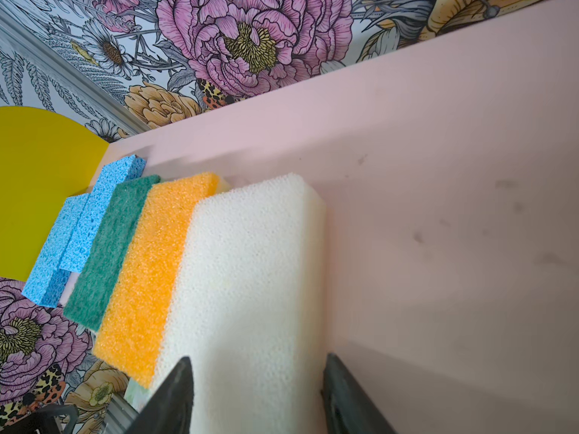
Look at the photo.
Determine if the end effector, advanced 1 cm along its pointing direction, would still be short of the cream-white sponge @ [248, 267].

Yes

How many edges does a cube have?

A cube has 12 edges.

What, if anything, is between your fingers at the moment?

The near end of a white sponge

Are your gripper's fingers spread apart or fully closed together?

Spread apart

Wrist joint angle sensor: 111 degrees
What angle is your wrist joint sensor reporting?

My wrist joint sensor is reporting 111 degrees.

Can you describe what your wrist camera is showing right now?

I see a row of sponges and pads in white, orange, green and blue on a pale pink surface, with two dark gripper fingers at the bottom of the view. A plain yellow object is at the left. Around the surface there is a floral pattern with large purple-pink flowers.

